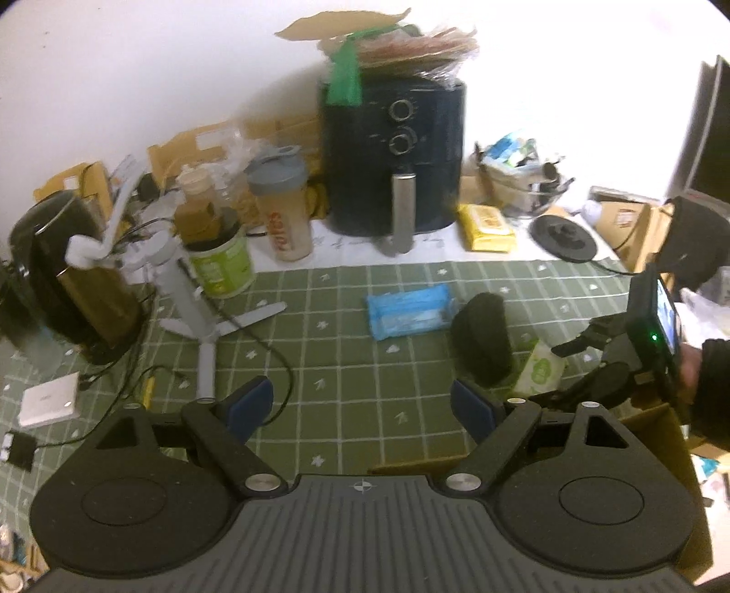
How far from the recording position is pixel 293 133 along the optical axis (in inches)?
29.16

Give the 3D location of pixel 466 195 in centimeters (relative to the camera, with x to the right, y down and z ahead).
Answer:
(23.6, -24.7, 71.3)

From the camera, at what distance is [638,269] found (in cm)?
54.3

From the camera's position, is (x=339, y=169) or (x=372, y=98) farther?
(x=339, y=169)

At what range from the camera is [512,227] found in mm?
634

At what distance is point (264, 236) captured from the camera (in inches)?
24.91

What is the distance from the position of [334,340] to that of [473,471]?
40.3 centimetres

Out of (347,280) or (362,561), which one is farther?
(347,280)

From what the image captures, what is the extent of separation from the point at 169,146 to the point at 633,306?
1.042 metres

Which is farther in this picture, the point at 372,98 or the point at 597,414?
the point at 372,98

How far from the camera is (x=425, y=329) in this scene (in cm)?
45.8

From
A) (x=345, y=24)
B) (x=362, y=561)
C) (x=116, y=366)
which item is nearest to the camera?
(x=362, y=561)

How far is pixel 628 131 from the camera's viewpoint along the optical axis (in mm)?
703

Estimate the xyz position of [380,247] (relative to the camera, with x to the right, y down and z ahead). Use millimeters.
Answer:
(33, -101, 597)

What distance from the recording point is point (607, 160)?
31.18 inches

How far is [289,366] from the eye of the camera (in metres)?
0.435

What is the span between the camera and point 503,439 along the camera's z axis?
74 millimetres

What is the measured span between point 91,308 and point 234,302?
23.7 centimetres

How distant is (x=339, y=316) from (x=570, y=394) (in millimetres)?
326

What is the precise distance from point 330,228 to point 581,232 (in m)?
0.528

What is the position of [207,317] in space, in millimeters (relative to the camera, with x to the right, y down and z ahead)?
(-203, 18, 415)

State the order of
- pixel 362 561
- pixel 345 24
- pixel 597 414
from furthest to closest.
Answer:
pixel 345 24 > pixel 597 414 > pixel 362 561

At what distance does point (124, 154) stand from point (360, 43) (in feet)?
2.867
